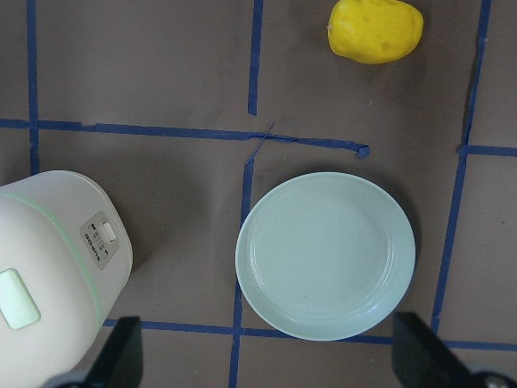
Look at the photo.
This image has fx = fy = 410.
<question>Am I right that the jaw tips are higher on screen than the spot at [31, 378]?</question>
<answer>yes</answer>
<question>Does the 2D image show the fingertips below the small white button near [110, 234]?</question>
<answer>yes</answer>
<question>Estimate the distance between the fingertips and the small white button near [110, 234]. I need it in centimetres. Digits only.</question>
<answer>28.1</answer>
